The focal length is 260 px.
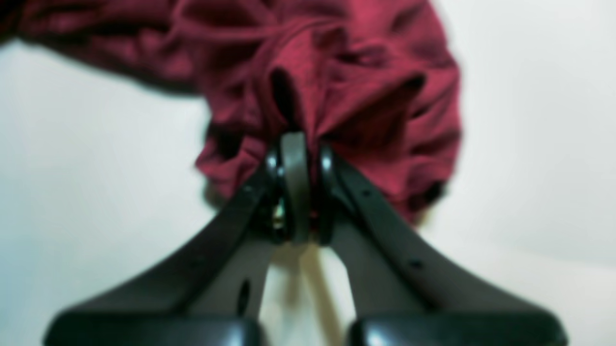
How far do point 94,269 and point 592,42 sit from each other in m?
0.378

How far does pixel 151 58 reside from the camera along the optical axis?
0.164 meters

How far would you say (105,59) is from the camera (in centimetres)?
17.5

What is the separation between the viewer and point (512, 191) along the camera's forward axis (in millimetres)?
172

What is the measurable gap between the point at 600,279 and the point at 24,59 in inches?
15.99

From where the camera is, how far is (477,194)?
0.560 feet

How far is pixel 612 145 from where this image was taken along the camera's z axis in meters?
0.183

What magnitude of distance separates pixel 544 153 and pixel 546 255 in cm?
6.8

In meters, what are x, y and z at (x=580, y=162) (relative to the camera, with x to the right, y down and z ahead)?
(0.187, -0.008, 0.179)

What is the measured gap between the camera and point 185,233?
6.27 inches

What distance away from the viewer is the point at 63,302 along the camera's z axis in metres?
0.150

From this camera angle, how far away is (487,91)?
7.18 inches

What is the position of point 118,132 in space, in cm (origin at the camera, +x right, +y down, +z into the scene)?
(-12.3, -2.6, 16.9)

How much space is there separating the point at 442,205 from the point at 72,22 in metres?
0.268

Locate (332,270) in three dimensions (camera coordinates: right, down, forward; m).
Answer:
(0.014, 0.058, 0.158)

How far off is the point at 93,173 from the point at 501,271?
26.2 cm

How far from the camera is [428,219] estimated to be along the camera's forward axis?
16.6 centimetres

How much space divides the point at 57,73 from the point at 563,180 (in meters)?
0.346
